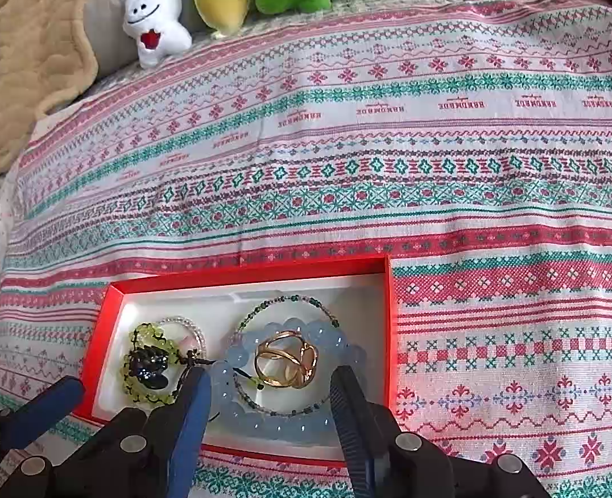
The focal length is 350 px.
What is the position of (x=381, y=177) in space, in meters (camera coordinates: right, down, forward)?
(0.054, -0.051, 0.242)

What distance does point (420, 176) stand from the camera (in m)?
0.240

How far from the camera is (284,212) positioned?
0.248m

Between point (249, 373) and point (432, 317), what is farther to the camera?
point (432, 317)

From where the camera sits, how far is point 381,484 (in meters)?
0.064

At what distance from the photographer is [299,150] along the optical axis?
0.284 m

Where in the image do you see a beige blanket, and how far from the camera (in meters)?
[5, 91], 0.602 meters

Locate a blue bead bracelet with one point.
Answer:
[343,342]

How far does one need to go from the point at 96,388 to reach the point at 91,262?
0.165 metres

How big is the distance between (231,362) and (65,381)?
100mm

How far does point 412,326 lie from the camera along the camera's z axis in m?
0.193

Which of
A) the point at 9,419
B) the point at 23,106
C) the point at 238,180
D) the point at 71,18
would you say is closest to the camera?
the point at 9,419

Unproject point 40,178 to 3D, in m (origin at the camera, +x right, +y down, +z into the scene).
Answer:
(-0.451, -0.137, 0.469)

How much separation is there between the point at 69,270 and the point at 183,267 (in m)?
0.162

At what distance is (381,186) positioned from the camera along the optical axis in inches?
9.28

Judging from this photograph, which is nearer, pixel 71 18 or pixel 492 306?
pixel 492 306

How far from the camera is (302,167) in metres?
0.270

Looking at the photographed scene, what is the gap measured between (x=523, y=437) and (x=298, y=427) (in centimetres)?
11.5

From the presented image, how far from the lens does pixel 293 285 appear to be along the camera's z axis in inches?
7.11
